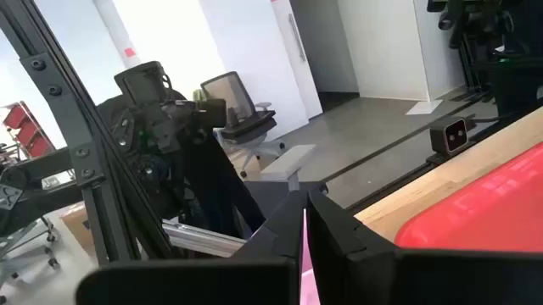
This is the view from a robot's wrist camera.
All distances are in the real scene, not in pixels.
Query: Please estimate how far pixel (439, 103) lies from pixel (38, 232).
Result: 14.5 ft
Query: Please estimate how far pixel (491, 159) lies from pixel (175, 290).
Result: 1.6 ft
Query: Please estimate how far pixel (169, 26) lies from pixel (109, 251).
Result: 10.3 ft
